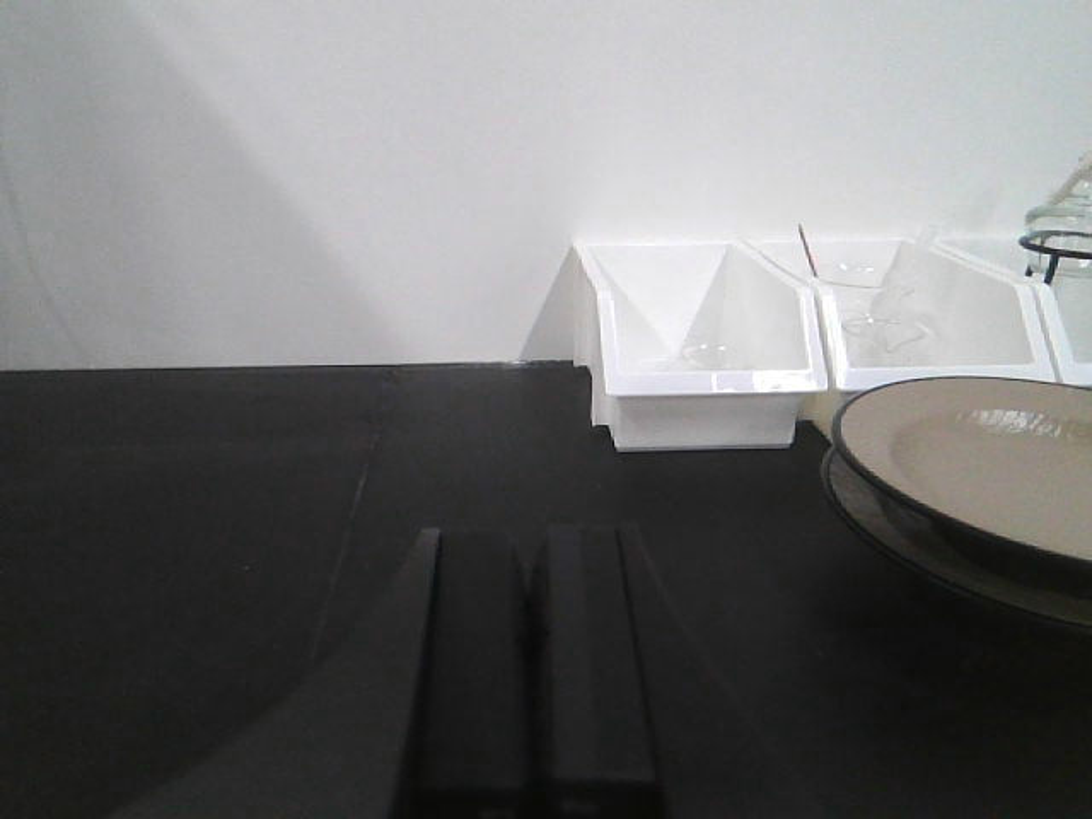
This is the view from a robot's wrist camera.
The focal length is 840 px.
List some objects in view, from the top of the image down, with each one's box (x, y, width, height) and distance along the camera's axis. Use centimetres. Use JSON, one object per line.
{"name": "black wire stand", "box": [1019, 230, 73, 55], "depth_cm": 66.8}
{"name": "white plastic bin", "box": [937, 235, 155, 151], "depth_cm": 66.9}
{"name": "white plastic bin", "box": [754, 239, 302, 196], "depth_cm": 77.1}
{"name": "white plastic bin", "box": [575, 244, 251, 206], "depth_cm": 79.9}
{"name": "beige plate", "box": [834, 377, 258, 183], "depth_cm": 48.7}

